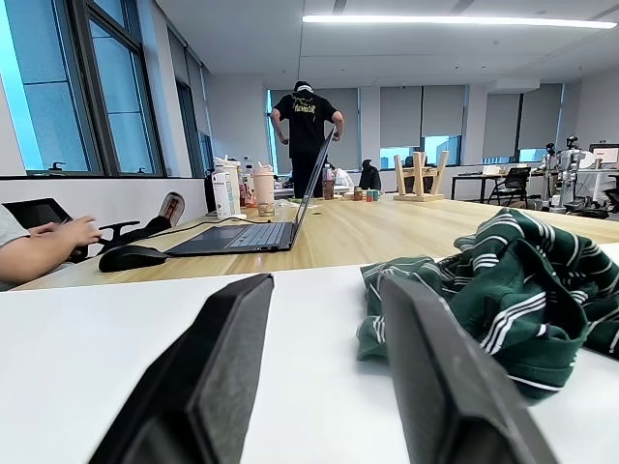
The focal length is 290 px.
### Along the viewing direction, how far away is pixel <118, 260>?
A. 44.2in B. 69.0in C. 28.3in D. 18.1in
D.

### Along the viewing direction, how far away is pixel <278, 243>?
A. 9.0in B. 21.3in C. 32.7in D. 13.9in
B.

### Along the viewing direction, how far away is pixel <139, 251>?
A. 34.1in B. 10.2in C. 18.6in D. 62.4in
C.

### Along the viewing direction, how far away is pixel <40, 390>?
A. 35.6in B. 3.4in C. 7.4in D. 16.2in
C.

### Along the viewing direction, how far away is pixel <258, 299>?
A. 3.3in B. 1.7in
A.

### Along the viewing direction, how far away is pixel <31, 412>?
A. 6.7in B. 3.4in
A.

